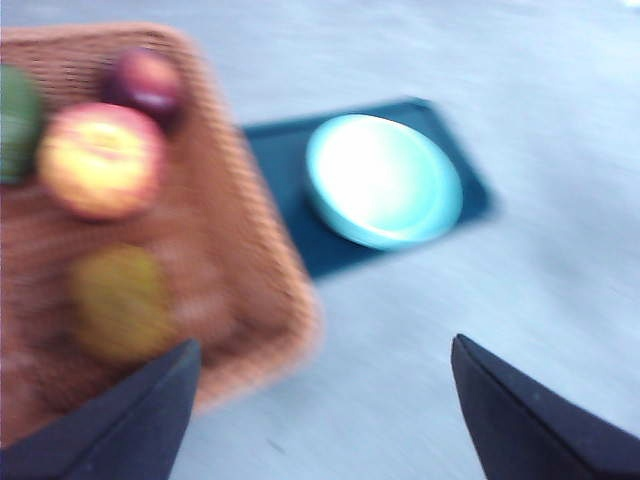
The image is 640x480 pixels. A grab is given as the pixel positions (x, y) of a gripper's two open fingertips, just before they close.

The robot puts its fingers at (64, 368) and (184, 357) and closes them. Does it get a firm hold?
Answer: No

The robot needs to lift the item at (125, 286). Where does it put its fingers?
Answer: [[56, 319], [187, 301]]

